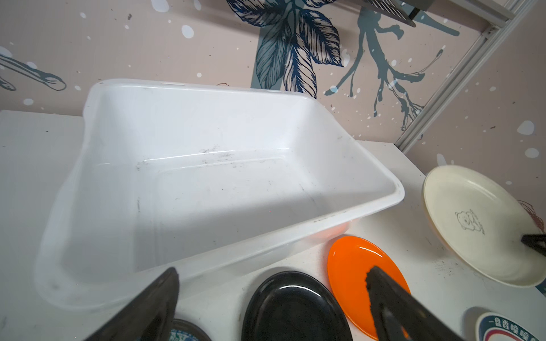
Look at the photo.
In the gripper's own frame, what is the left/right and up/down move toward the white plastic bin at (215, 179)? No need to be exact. left: 11 cm, down: 12 cm
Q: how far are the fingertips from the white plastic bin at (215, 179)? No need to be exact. 33 cm
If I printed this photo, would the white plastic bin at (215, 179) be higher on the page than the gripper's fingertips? yes
